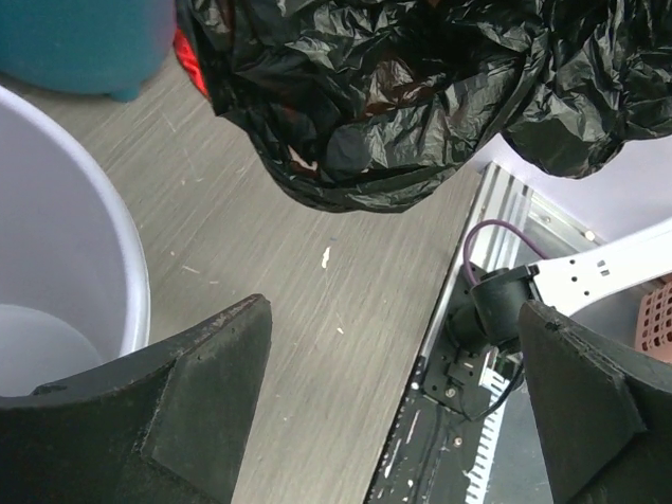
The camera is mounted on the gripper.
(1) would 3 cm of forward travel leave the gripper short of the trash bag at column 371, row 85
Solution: yes
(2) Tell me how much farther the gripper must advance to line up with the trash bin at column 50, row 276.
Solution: roughly 12.6 cm
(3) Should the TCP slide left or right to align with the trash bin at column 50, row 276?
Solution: left
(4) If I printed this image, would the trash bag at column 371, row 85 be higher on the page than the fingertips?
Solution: yes
